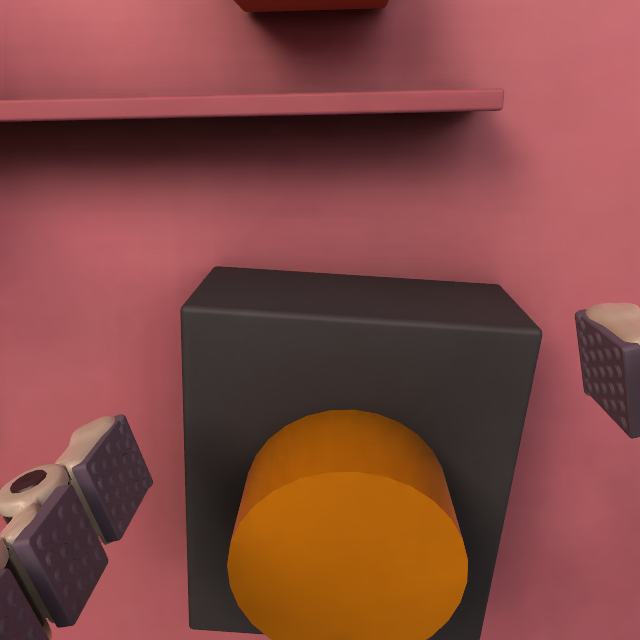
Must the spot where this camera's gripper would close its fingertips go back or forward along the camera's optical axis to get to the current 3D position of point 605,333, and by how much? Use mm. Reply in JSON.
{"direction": "back", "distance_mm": 25}

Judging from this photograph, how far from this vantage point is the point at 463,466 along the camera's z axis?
187 mm

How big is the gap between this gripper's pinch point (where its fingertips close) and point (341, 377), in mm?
30

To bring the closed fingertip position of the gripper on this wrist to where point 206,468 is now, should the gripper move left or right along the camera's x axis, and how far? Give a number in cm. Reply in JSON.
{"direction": "left", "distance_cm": 4.5}

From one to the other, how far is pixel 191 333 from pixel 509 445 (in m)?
0.107

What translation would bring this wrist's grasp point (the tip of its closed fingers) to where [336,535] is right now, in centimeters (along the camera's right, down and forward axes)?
(-0.3, 3.8, 0.9)

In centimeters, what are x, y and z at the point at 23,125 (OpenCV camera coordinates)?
(-10.5, -6.9, 20.3)

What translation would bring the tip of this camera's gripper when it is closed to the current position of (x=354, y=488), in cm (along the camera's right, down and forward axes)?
(0.2, 2.4, 0.4)

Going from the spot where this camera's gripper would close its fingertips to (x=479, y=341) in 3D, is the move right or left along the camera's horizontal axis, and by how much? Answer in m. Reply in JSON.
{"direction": "right", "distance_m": 0.041}

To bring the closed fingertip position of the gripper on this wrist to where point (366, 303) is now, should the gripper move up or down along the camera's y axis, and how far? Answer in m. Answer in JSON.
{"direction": "up", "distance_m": 0.026}

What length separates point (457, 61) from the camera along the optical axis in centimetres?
19.2

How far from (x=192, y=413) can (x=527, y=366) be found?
0.106m

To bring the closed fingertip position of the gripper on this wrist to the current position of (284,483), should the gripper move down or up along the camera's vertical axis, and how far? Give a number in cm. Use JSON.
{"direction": "down", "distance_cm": 2.3}

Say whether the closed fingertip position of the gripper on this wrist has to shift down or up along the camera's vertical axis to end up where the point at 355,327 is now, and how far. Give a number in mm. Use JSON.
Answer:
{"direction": "up", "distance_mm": 19}

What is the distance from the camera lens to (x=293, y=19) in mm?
189

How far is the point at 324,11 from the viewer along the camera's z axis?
18.8 cm

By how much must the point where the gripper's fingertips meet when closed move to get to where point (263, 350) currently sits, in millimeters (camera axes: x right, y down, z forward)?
(-25, -12, 27)

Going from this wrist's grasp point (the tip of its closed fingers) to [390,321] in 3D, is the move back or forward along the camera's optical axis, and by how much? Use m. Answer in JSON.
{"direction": "forward", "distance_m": 0.023}

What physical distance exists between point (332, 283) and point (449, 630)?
0.444 ft

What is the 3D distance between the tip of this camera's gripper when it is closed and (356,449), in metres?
0.019
